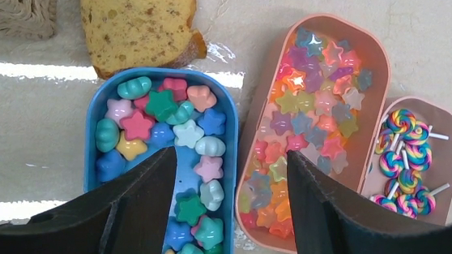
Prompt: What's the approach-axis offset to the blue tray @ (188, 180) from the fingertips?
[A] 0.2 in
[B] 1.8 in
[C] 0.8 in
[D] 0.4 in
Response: B

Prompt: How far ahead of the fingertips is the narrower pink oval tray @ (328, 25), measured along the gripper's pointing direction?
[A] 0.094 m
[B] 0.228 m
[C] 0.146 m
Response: C

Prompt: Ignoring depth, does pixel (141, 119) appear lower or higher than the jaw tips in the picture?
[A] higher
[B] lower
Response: A

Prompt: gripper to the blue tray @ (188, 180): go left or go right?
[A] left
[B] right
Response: A

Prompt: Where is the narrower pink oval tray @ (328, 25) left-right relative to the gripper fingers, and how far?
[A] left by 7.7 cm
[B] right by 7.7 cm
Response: B

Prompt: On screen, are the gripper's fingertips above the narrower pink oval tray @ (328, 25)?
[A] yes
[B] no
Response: B

